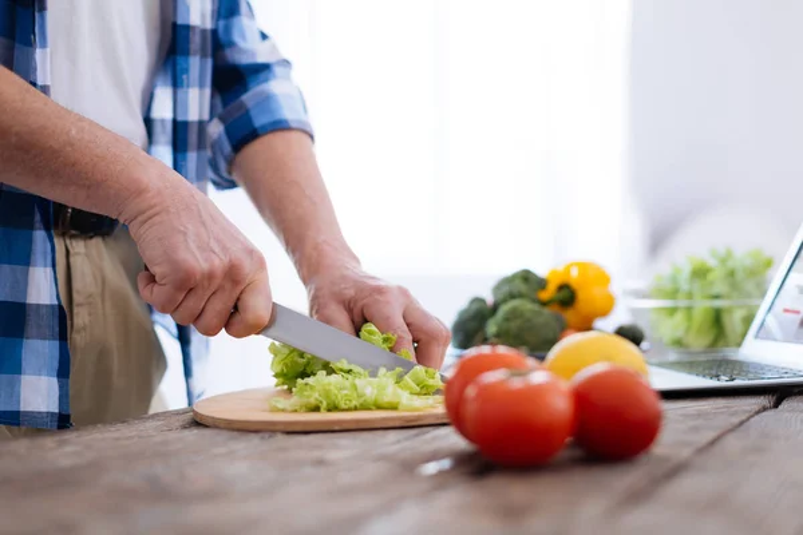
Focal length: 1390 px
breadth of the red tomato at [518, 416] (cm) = 7
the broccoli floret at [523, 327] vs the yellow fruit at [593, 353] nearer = yellow fruit
